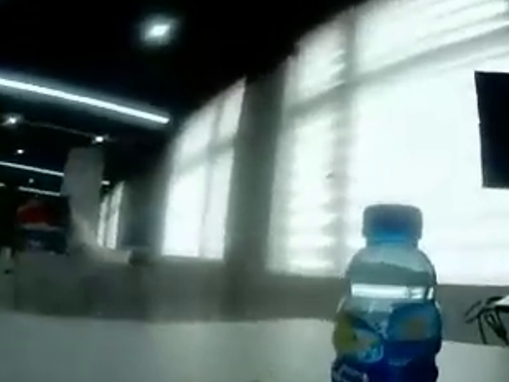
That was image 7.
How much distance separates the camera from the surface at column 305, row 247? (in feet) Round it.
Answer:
7
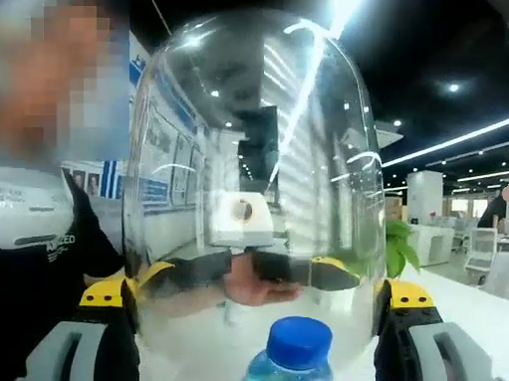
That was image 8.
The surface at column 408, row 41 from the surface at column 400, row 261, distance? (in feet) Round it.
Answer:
8
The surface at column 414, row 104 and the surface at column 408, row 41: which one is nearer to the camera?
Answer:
surface at column 408, row 41
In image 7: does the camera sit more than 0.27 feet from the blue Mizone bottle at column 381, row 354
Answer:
yes
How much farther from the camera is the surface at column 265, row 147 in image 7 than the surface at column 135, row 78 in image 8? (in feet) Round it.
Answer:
3
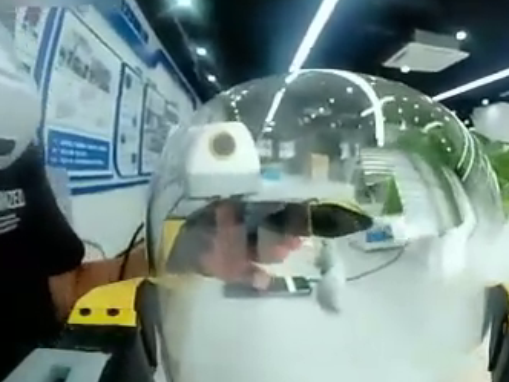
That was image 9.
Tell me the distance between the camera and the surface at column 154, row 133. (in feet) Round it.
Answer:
13
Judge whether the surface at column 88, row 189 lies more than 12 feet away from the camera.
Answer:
no
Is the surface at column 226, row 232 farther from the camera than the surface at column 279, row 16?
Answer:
no
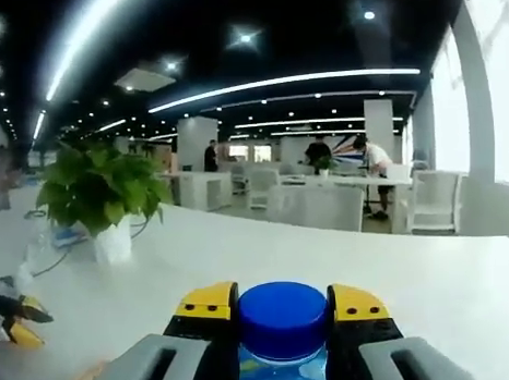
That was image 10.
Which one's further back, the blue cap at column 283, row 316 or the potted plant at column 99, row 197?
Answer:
potted plant
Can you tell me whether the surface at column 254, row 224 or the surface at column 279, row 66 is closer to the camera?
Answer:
surface at column 254, row 224
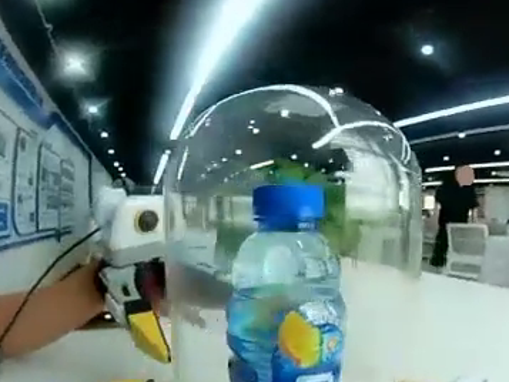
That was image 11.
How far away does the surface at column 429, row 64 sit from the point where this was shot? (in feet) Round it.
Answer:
9
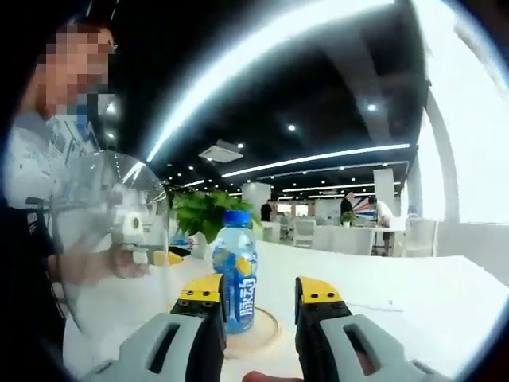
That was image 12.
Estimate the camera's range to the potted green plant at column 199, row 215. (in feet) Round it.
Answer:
2
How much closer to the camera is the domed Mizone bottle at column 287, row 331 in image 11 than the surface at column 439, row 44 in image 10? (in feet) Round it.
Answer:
6
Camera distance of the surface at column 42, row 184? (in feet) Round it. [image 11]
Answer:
10
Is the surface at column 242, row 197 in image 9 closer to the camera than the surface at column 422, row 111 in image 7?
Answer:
yes
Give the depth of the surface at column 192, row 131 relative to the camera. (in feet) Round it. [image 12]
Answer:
11
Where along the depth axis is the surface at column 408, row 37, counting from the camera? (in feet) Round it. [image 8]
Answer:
4
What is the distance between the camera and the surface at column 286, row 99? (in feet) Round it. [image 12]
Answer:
8
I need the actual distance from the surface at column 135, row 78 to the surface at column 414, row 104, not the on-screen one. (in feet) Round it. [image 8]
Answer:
12
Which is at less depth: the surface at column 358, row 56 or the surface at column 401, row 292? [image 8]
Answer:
surface at column 401, row 292
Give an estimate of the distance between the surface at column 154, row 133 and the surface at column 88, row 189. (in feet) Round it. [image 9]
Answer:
6
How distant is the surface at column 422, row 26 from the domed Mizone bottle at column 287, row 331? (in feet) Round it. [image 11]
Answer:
10
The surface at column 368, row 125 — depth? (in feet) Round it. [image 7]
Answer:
6
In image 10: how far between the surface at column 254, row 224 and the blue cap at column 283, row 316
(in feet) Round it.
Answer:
3
